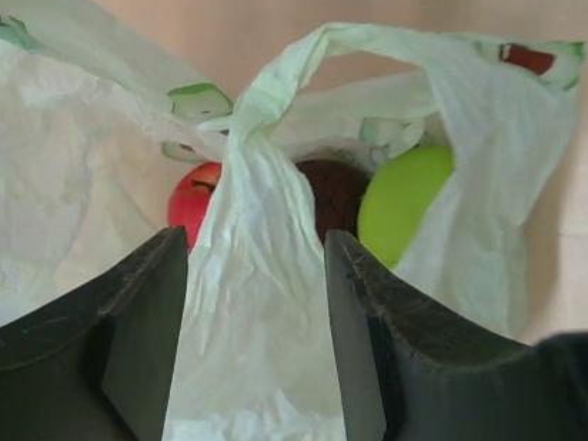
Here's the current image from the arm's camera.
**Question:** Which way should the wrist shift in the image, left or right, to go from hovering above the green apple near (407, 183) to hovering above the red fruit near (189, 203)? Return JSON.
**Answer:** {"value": "left"}

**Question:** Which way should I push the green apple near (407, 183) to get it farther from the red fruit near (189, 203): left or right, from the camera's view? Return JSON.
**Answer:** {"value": "right"}

